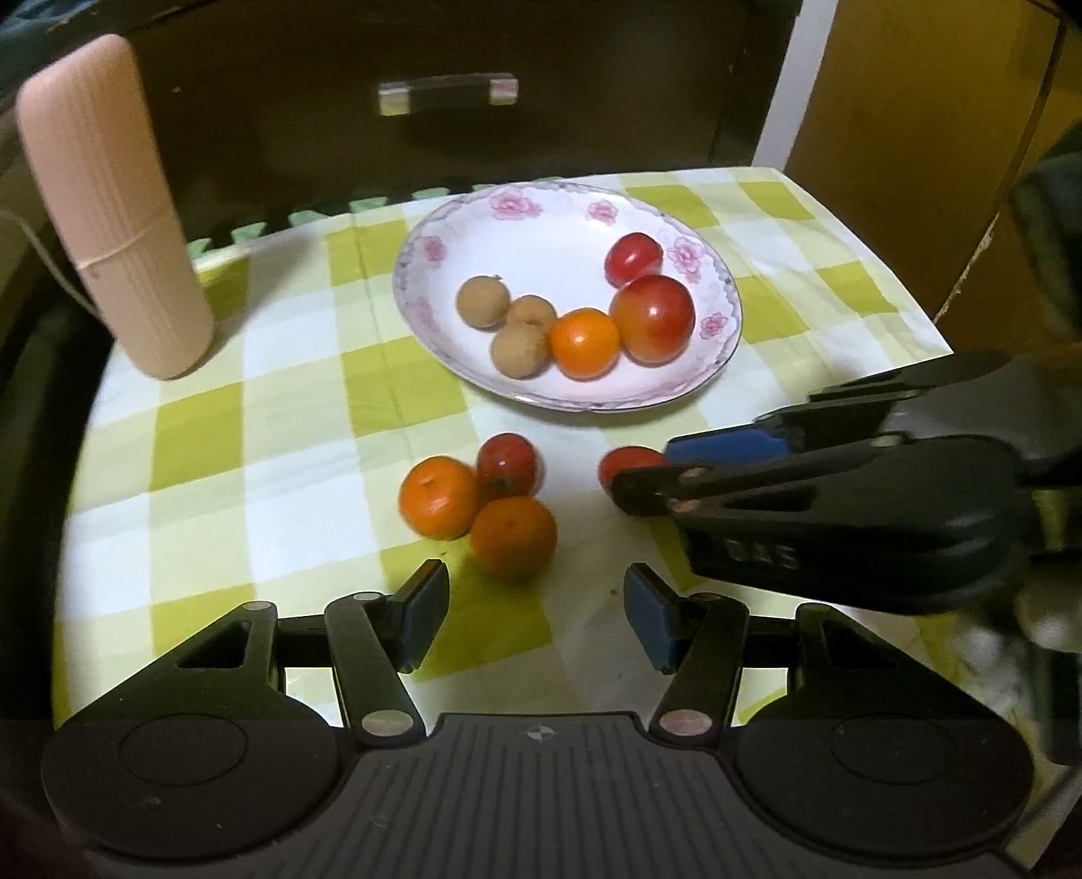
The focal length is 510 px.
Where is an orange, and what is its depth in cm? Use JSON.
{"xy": [441, 492], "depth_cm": 18.6}
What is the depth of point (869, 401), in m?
0.141
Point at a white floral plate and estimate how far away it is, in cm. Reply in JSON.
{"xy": [546, 236], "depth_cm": 29.3}
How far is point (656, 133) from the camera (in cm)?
33.6
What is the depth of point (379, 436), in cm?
22.3
